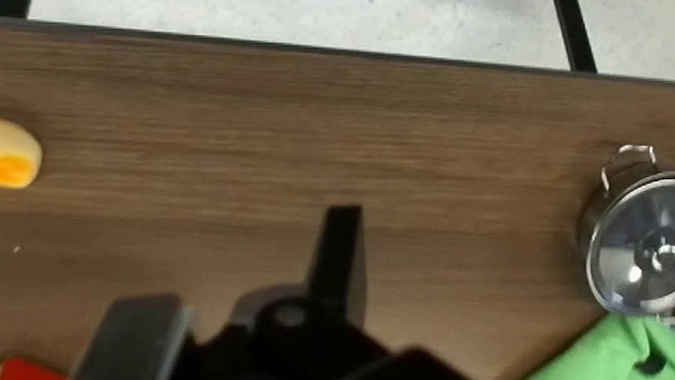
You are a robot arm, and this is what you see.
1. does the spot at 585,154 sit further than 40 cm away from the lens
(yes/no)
yes
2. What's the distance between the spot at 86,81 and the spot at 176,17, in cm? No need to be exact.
77 cm
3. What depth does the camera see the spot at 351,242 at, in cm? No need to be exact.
14 cm
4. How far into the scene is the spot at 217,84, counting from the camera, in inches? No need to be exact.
18 in
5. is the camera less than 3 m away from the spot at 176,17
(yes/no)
yes
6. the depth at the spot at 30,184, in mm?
474 mm
